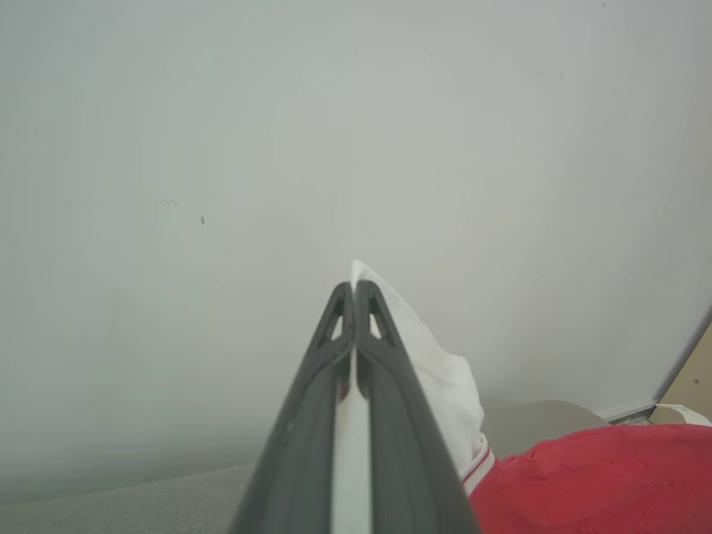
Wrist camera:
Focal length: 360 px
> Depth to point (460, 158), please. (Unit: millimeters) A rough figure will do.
In camera coordinates, point (460, 158) has a depth of 531 millimeters.
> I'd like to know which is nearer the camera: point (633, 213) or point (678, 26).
Of point (633, 213) and point (678, 26), the one in front from the camera's view is point (678, 26).
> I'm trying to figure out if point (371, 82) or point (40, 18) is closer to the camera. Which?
Weighing point (371, 82) against point (40, 18) for camera distance, the nearer is point (40, 18).
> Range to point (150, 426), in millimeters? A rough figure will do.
From the lens, point (150, 426) is about 485 millimeters away.
